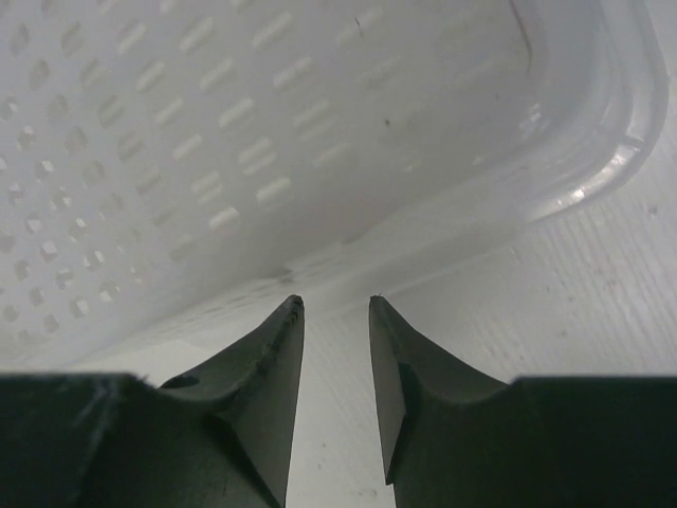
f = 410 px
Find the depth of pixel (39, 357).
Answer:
roughly 306 millimetres
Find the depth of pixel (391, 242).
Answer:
roughly 192 millimetres
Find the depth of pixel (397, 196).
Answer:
roughly 185 millimetres
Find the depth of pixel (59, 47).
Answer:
roughly 221 millimetres
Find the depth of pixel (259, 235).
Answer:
roughly 213 millimetres
